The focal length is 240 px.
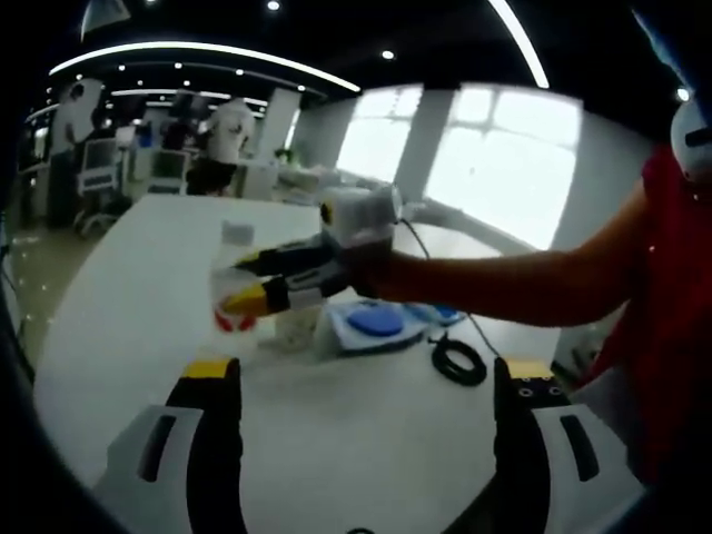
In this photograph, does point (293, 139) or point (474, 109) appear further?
point (293, 139)

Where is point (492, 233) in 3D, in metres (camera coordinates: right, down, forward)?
(1.389, -0.307, 2.319)

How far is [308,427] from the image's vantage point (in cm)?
19.8

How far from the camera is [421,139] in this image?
2967mm

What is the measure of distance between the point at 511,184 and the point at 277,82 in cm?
512.1

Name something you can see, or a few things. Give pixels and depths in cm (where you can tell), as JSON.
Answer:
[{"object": "white table", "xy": [132, 278]}, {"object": "coiled black cable", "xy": [460, 363]}, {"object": "pale paper cup", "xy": [298, 326], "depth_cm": 27.8}, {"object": "bottle", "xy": [230, 283], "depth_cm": 19.7}]

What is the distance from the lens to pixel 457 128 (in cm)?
255.0

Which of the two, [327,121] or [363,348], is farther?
[327,121]

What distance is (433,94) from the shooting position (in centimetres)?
271.5

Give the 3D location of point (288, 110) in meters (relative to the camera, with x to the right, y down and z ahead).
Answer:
(-1.827, -3.564, 4.569)

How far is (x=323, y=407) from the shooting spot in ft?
0.75

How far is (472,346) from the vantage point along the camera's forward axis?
1.407ft

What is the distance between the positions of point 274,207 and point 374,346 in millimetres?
838

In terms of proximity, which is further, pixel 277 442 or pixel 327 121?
pixel 327 121

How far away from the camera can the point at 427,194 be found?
2.99 meters

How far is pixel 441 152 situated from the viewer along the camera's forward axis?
9.149 feet

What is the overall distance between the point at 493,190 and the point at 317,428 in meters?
2.74

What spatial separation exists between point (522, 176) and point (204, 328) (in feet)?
9.01
